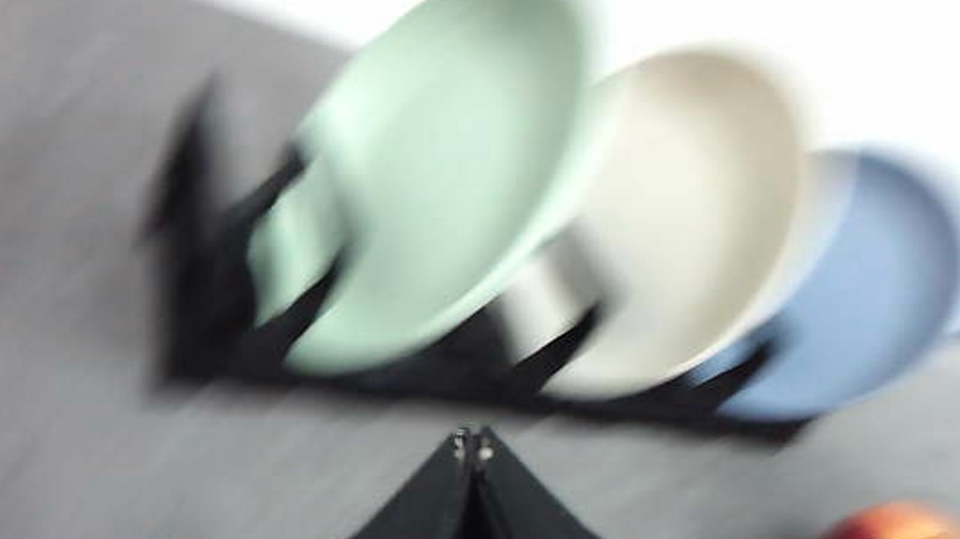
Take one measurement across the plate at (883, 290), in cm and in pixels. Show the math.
Real span ≈ 16.0 cm
Opposite edges: (822, 410), (909, 170)
Apparent span = √((909 − 822)² + (410 − 170)²) = 255 px
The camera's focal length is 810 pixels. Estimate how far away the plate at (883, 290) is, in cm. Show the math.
Distance from the camera = focal length × real span / apparent span = 810 × 16.0 / 255 = 50.8 cm
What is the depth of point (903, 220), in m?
0.501
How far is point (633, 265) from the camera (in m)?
0.438
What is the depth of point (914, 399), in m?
0.771
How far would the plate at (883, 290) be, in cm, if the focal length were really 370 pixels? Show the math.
Distance from the camera = focal length × real span / apparent span = 370 × 16.0 / 255 = 23.2 cm
